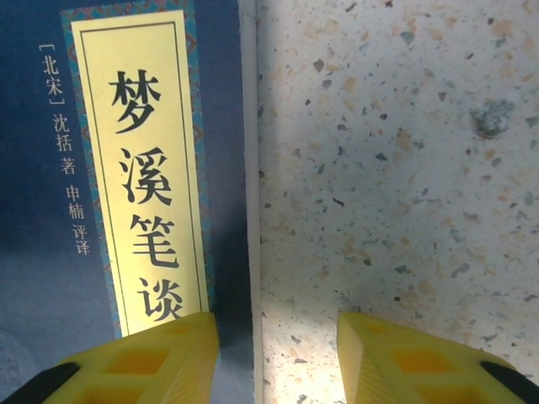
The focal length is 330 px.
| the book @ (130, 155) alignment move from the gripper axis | 0.037 metres to the left, 0.047 metres up |
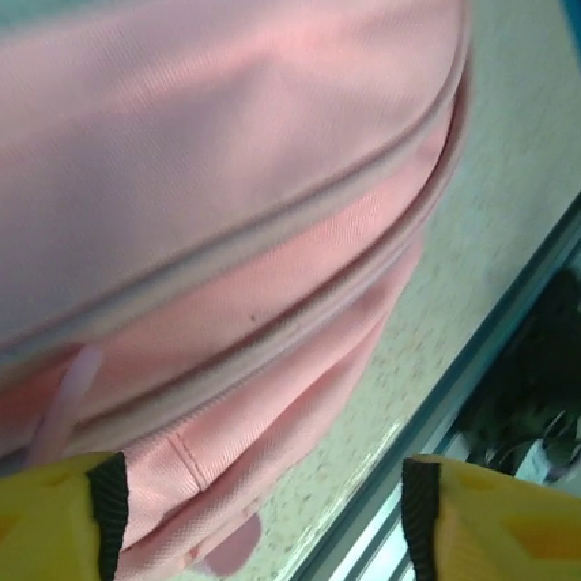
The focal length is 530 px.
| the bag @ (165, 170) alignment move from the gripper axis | 0.021 metres to the left, 0.044 metres up |
